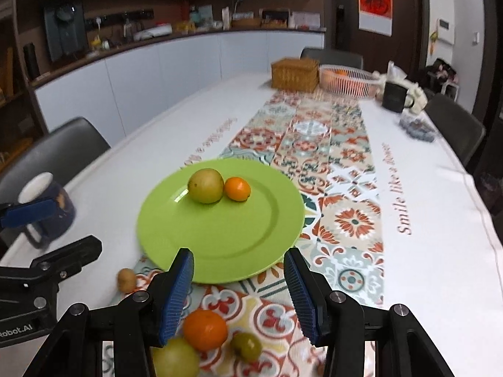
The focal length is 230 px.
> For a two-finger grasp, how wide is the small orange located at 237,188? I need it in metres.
0.038 metres
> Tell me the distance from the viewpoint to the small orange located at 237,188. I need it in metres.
0.302 metres
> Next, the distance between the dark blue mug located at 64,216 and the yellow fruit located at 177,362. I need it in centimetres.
29.7 centimetres
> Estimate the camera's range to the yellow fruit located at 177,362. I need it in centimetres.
13.1 centimetres
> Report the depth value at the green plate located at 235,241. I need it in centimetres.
26.8 centimetres
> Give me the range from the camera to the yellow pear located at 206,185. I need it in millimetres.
289 millimetres
